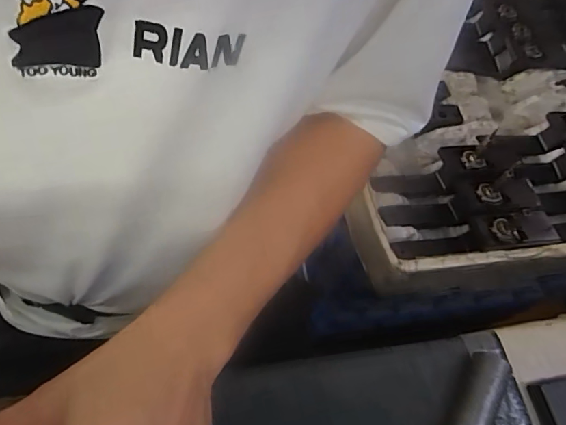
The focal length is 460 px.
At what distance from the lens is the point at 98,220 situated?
0.289m

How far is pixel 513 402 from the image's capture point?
347 mm

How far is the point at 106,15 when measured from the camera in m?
0.196

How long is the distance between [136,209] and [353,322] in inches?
26.84

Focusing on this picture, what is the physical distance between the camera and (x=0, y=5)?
177mm

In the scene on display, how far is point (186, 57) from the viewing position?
8.45 inches

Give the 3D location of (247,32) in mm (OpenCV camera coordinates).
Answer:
(-18, -83, 214)

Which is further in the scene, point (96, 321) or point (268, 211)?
point (96, 321)

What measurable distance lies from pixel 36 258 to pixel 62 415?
5.39 inches

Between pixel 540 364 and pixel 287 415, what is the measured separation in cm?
19.7

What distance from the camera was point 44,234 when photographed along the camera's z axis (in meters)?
0.296

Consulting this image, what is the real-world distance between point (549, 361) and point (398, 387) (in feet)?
0.395

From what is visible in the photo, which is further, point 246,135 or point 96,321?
point 96,321

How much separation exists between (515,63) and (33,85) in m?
0.706

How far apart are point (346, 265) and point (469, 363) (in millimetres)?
458

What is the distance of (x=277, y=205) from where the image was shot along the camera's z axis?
0.313 metres

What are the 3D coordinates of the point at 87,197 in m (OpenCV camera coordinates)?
(-0.122, -0.009, 0.272)

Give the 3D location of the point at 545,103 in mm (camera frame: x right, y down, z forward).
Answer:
(394, -165, 754)

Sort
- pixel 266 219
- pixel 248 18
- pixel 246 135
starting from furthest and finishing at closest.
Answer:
pixel 266 219 > pixel 246 135 > pixel 248 18

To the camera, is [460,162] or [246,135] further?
[460,162]

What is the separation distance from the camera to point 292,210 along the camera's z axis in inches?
12.52

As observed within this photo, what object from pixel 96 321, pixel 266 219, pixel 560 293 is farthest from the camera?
pixel 560 293

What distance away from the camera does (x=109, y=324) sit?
43.8 centimetres
